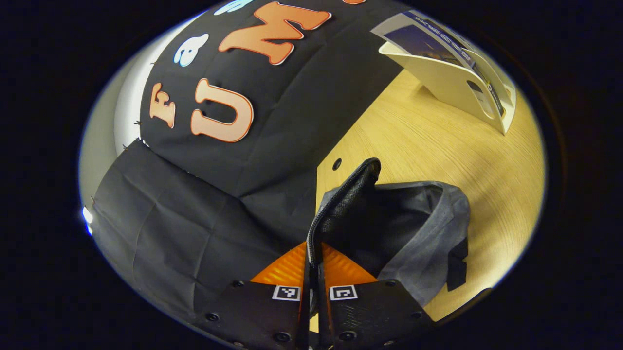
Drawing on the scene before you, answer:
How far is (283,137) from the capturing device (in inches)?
26.13

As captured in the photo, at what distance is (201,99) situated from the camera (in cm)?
46.5

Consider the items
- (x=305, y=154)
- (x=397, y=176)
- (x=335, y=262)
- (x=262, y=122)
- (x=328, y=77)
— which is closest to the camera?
(x=335, y=262)

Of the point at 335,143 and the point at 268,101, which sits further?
the point at 335,143

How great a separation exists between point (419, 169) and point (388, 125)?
0.222m

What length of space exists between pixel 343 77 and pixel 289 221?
2.926ft

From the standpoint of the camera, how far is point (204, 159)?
71.2 centimetres

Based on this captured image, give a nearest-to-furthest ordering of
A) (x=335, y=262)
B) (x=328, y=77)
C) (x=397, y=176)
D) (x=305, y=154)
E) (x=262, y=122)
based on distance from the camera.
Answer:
(x=335, y=262) → (x=397, y=176) → (x=328, y=77) → (x=262, y=122) → (x=305, y=154)

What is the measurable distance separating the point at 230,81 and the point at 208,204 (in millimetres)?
739

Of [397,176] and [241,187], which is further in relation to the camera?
[241,187]

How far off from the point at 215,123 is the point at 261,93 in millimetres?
265

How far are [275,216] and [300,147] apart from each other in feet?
1.630

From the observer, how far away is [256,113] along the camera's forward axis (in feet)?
1.865

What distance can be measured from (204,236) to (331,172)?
75.7 centimetres

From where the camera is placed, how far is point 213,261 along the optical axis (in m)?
0.588

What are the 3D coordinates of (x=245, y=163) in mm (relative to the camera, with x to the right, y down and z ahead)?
(-333, -96, 752)

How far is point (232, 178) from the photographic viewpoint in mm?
815

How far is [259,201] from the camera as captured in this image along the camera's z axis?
908 millimetres

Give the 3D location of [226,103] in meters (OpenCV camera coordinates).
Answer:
(-0.346, -0.358, 0.506)

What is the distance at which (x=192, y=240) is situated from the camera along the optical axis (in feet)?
1.949

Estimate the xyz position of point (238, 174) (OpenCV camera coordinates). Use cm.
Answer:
(-39.5, -3.2, 79.9)

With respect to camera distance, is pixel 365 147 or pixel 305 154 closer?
pixel 365 147

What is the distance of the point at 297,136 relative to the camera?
2.187 feet
